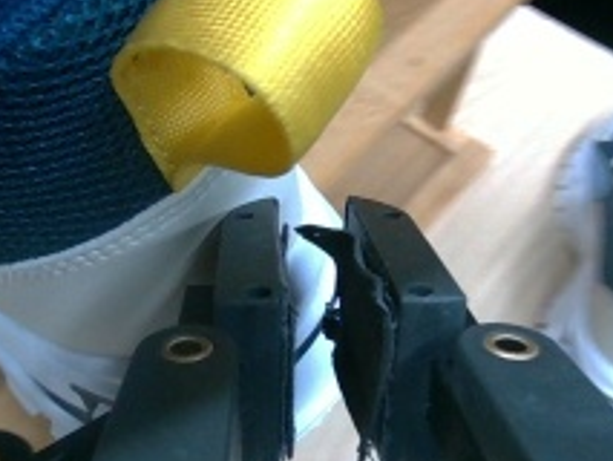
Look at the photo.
- depth margin the surface at column 407, row 154 over the surface at column 404, row 73 (cm): 22.5
- the shoe seen at column 18, row 185 z-depth (cm): 10.4
- the surface at column 582, row 165 z-depth (cm): 41.9
